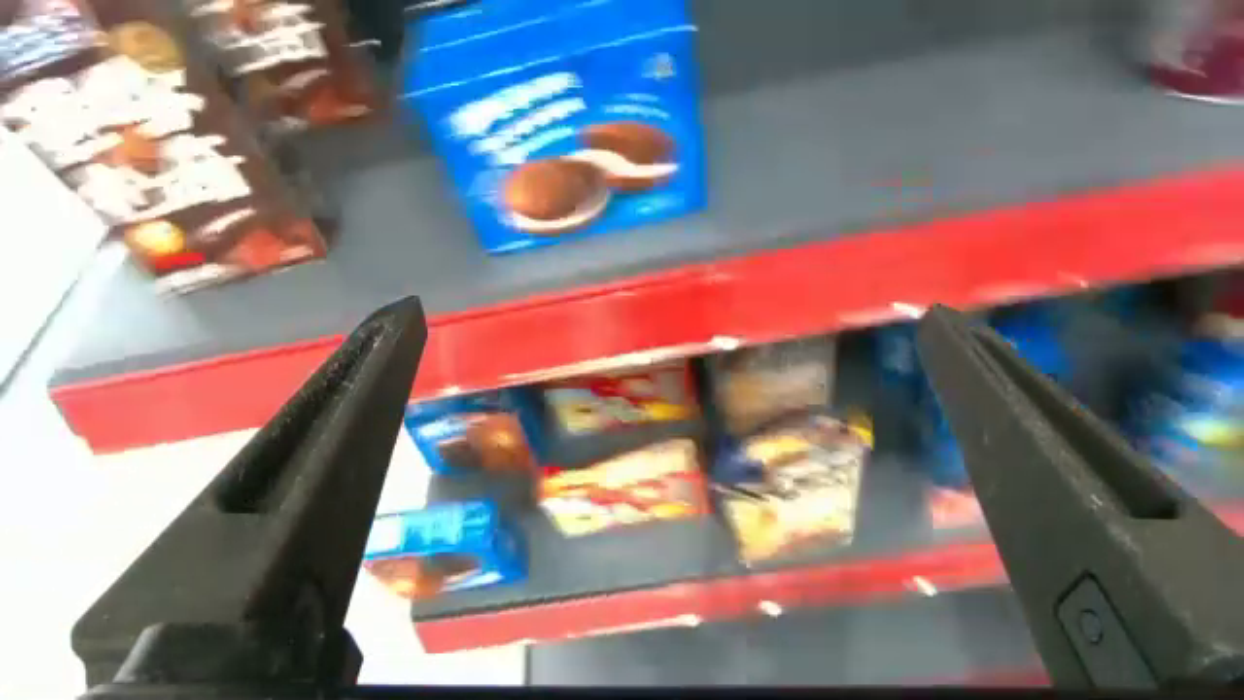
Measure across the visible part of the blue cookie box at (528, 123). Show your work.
Real size ≈ 11.0 cm
Endpoints: (429, 132), (696, 109)
Size in pixels = √((696 − 429)² + (132 − 109)²) = 268 px
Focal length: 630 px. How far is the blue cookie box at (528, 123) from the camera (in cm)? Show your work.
Depth = focal length × real size ÷ size in pixels = 630 × 11.0 ÷ 268 = 25.9 cm
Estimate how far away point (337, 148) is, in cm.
41.0
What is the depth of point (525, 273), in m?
0.305
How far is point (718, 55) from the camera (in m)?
0.405
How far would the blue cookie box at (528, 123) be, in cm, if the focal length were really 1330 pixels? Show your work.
Depth = focal length × real size ÷ size in pixels = 1330 × 11.0 ÷ 268 = 54.6 cm
